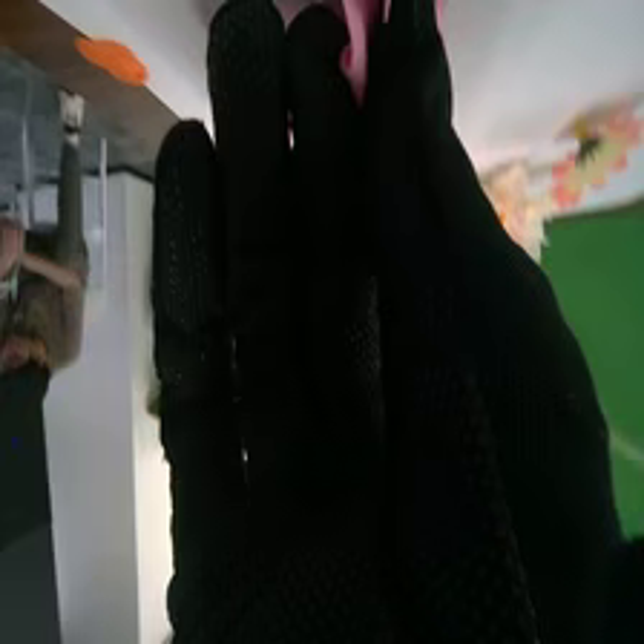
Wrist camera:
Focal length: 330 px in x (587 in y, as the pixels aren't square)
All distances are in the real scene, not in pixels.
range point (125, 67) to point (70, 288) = 2.4 m
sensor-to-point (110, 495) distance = 2.5 m
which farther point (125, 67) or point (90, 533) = point (90, 533)
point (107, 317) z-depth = 2.5 m
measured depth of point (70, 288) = 2.0 m
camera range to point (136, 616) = 2.5 m
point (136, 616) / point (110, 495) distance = 0.6 m
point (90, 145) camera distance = 2.3 m
